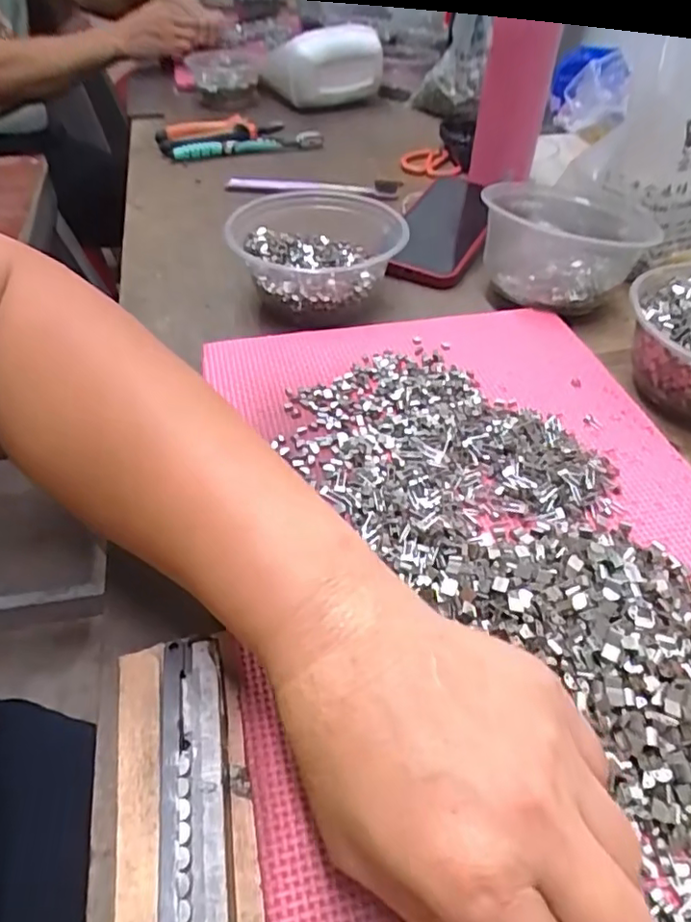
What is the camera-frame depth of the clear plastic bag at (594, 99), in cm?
77.4
